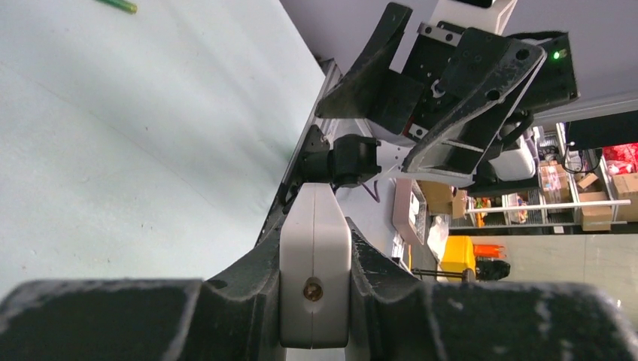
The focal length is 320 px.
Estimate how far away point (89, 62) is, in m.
0.341
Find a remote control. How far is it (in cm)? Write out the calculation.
Pixel: (314, 256)
Edge pixels: (279, 265), (350, 265)
Size in the image = 350 - 279 = 71 px
Physical size ≈ 1.9 cm
Depth = focal length * physical size / size in the image = 320 * 1.9 / 71 = 8.6 cm
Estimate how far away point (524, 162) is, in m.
0.481
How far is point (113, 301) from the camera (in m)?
0.033
